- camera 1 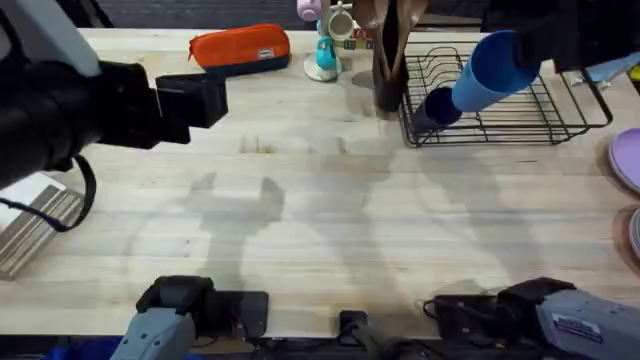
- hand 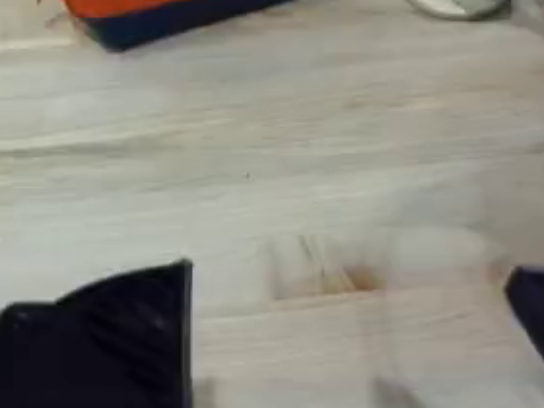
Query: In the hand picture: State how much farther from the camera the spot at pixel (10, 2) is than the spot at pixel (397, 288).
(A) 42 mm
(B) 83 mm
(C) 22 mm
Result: B
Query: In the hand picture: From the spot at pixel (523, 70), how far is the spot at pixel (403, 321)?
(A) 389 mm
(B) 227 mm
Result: B
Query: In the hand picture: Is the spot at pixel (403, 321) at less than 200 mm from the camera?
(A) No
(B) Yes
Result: A
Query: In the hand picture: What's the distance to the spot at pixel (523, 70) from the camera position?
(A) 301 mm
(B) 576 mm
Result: B
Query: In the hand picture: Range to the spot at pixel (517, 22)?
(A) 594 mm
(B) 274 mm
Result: A
